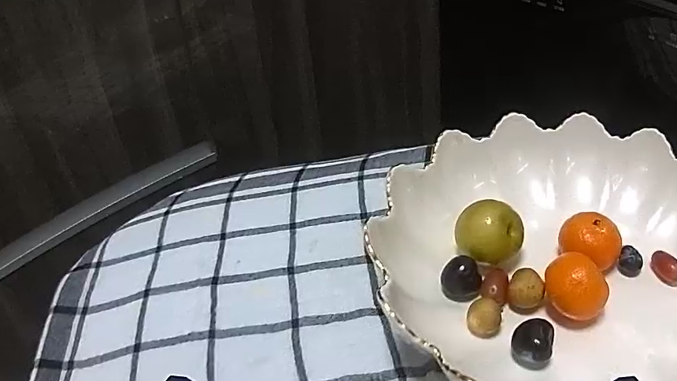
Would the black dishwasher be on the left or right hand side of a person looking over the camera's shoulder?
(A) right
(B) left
A
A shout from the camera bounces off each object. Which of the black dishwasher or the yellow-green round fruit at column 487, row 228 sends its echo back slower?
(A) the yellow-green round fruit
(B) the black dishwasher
B
